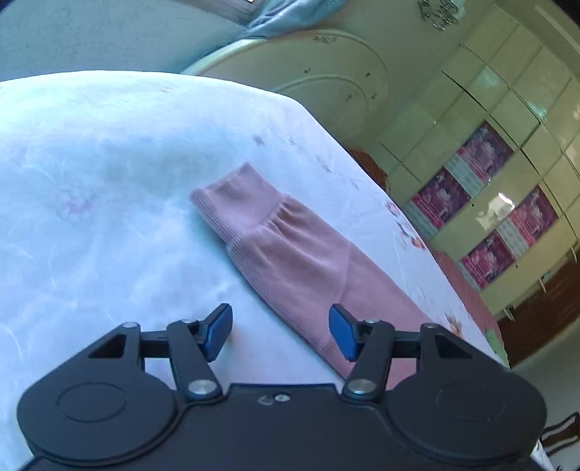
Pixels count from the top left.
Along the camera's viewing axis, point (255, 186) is 249 millimeters out.
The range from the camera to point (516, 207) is 1658 millimeters.
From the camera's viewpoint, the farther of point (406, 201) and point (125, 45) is point (406, 201).
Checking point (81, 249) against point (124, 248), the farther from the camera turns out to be point (124, 248).
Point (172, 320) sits 135 millimeters from the camera.
